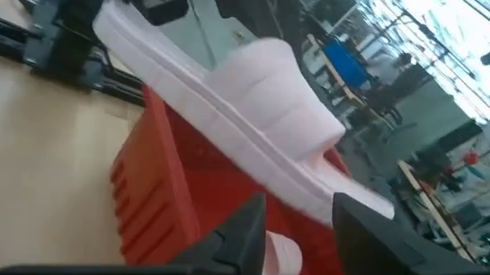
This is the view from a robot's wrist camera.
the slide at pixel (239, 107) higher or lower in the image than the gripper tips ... Higher
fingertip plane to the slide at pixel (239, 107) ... 7.5 centimetres
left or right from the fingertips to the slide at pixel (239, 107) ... Left
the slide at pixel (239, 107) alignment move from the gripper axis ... 2.6 centimetres to the left / 2.4 centimetres up
